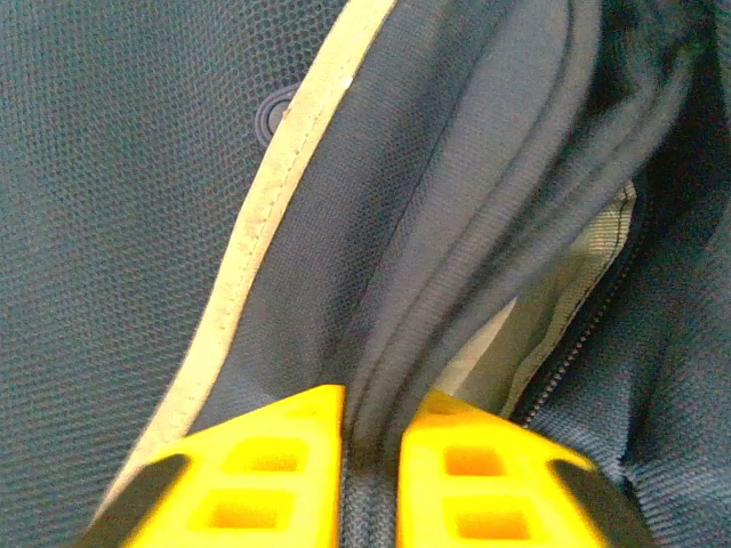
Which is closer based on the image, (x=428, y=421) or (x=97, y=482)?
(x=428, y=421)

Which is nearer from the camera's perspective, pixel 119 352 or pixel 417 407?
pixel 417 407

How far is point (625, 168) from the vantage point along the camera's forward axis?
7.8 cm

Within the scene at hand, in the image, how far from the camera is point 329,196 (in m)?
0.119

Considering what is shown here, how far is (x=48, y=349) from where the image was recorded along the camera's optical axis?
14.1 centimetres

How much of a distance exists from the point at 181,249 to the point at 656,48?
0.128 metres

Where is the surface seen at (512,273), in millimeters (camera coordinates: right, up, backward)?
(26, 0, -78)

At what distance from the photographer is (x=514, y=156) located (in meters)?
0.075

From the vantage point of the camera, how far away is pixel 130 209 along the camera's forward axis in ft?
0.457

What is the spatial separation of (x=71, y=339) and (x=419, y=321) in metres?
0.122

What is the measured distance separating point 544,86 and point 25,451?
171 mm

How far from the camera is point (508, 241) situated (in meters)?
0.078

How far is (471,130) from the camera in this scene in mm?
79

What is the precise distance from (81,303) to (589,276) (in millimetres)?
152

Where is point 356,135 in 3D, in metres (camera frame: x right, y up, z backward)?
(-0.002, 0.035, -0.116)

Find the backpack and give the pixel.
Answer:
(137, 171)

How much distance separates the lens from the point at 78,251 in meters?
0.141
